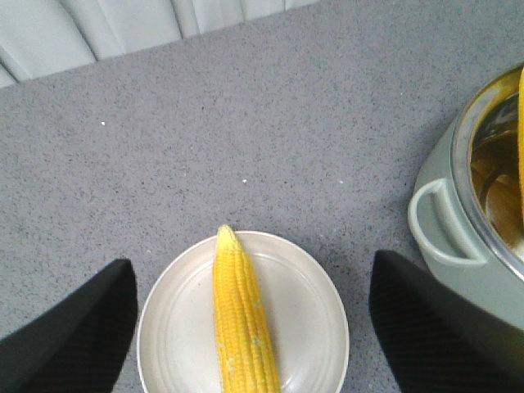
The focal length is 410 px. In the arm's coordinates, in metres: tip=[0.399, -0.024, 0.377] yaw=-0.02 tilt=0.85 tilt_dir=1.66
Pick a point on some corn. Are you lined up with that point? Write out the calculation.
Corn: pixel (246, 358)
Going straight down, the gripper lands at: (283, 353)
Offset right in the picture ≈ -0.030 m
Offset up in the picture ≈ -0.007 m
Picture right, in the arm's axes = (cos(yaw), sin(yaw)) = (cos(-0.02), sin(-0.02)) = (1.000, -0.020)
Picture up, in the arm's axes = (-sin(yaw), cos(yaw)) = (0.020, 1.000)
Move = offset right × picture right + offset up × picture up = -0.030 × (1.000, -0.020) + (-0.007) × (0.020, 1.000) = (-0.030, -0.006) m
New position = tip + move = (0.399, -0.024) + (-0.030, -0.006) = (0.369, -0.030) m
Length of the move = √((-0.030)² + (-0.006)²) = 0.031 m
Lined up (within 0.02 m)? 0.031 ≥ 0.02, so no
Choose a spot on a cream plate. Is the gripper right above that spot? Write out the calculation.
Cream plate: pixel (304, 309)
Going straight down, the gripper lands at: (283, 353)
Offset right in the picture ≈ 0.022 m
Offset up in the picture ≈ 0.038 m
Picture right, in the arm's axes = (cos(yaw), sin(yaw)) = (cos(-0.02), sin(-0.02)) = (1.000, -0.020)
Picture up, in the arm's axes = (-sin(yaw), cos(yaw)) = (0.020, 1.000)
Move = offset right × picture right + offset up × picture up = 0.022 × (1.000, -0.020) + 0.038 × (0.020, 1.000) = (0.023, 0.038) m
New position = tip + move = (0.399, -0.024) + (0.023, 0.038) = (0.422, 0.014) m
Length of the move = √(0.023² + 0.038²) = 0.044 m
Lined up (within 0.02 m)? 0.044 ≥ 0.02, so no
